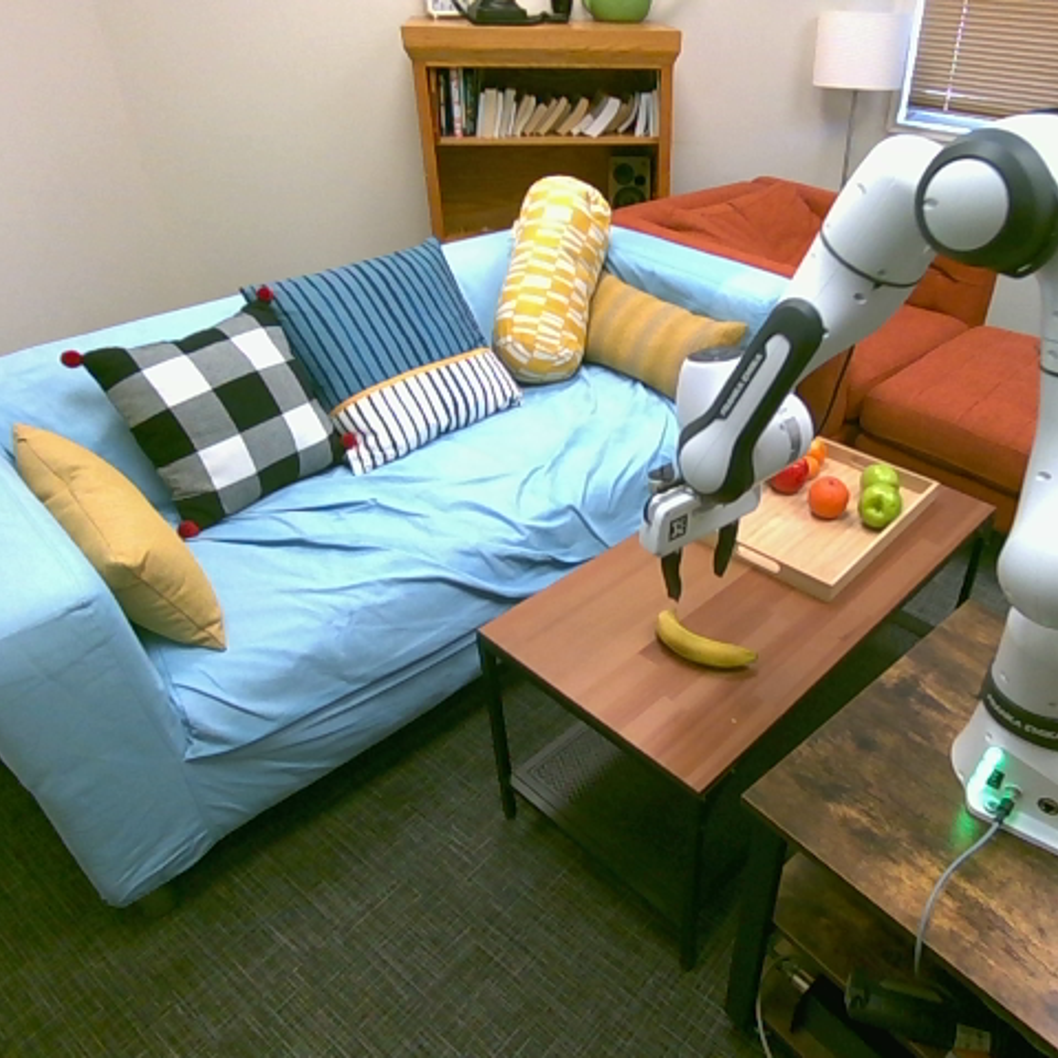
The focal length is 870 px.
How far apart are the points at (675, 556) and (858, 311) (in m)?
0.43
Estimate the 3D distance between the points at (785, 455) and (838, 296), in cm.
21.8
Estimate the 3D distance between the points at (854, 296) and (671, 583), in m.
0.50
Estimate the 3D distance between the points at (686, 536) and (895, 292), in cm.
43.0
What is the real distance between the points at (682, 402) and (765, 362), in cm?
20.2
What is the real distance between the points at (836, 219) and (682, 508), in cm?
41.2
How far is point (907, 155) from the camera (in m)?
0.76
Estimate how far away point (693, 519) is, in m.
1.13
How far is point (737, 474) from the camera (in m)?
0.95
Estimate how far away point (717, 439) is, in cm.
93.6
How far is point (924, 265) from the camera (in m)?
0.82
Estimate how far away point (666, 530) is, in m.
1.10
